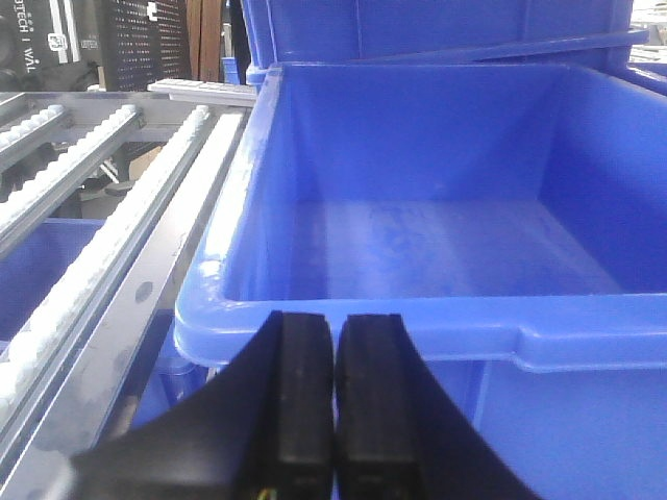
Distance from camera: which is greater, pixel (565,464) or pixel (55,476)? pixel (55,476)
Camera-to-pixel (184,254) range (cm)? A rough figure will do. approx. 51 cm
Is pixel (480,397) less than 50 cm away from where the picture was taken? yes
